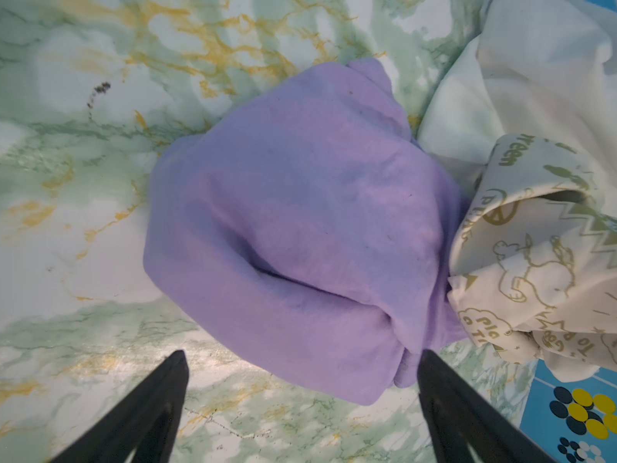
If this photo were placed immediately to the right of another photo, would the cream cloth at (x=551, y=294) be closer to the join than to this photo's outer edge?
no
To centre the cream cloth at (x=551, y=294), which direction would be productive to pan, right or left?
right
